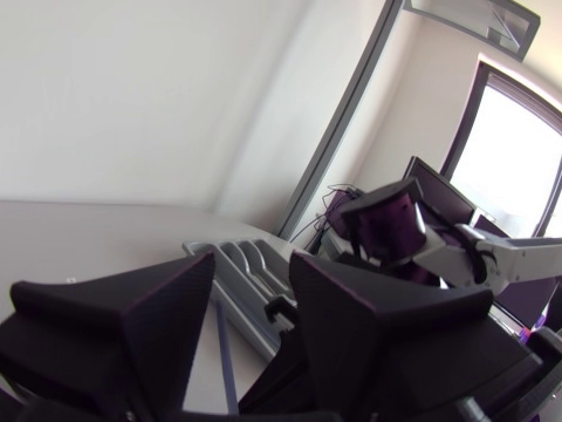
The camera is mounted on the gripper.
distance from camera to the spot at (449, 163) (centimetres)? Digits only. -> 185.0
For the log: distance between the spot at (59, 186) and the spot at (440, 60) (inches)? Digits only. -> 103.4
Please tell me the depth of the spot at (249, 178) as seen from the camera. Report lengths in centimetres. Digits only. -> 108.0
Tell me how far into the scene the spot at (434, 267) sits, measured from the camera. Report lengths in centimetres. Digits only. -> 17.6
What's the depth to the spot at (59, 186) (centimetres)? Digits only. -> 48.2
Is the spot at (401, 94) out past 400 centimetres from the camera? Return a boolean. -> false
